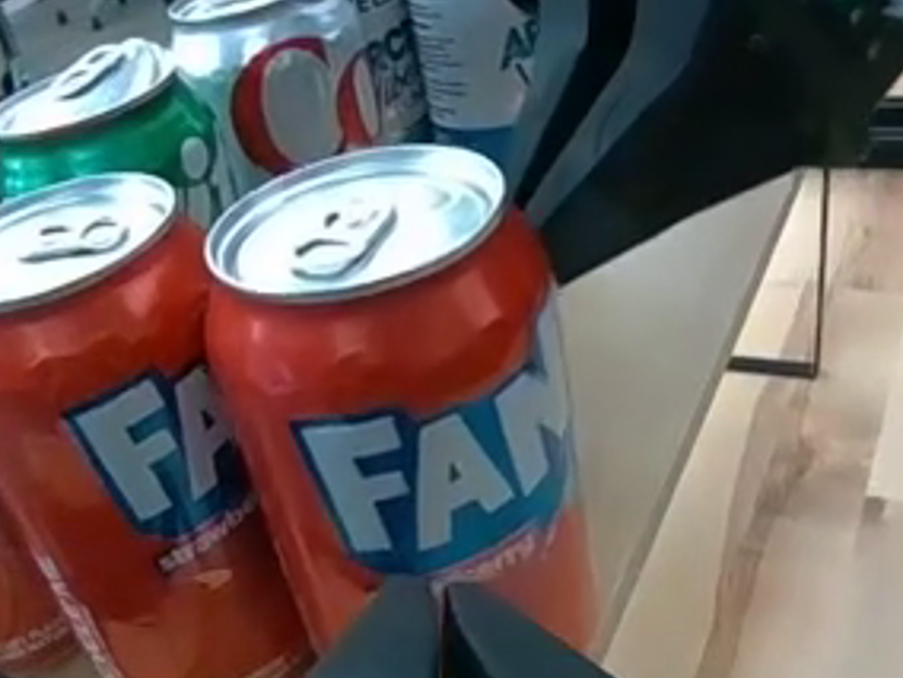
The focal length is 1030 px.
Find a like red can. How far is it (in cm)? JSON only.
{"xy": [379, 316], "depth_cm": 15.9}
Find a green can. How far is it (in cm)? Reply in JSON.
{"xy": [112, 119], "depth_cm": 26.4}
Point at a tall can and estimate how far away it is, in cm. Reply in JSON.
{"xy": [62, 284], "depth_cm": 18.3}
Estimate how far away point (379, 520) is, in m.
0.177
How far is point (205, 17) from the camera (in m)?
0.317
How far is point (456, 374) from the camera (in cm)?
16.3
